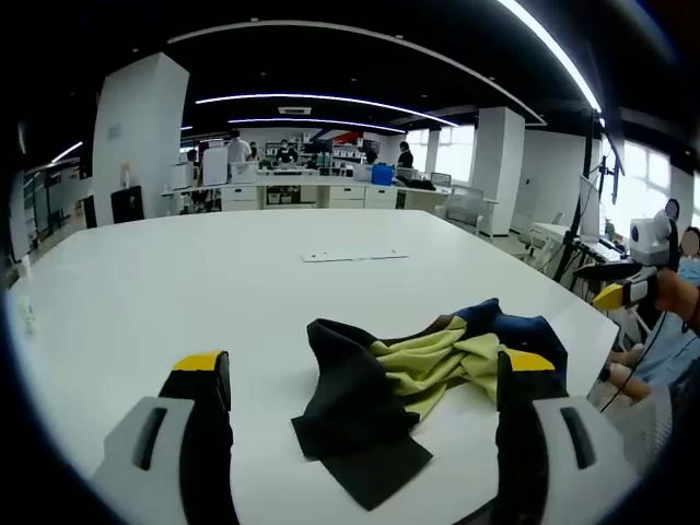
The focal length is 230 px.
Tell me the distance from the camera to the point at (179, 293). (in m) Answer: 0.37 m
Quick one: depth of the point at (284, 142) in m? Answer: 5.31 m
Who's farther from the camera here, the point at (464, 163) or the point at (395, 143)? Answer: The point at (395, 143)
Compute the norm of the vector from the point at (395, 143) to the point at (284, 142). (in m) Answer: 3.09 m
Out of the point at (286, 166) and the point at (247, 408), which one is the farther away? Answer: The point at (286, 166)
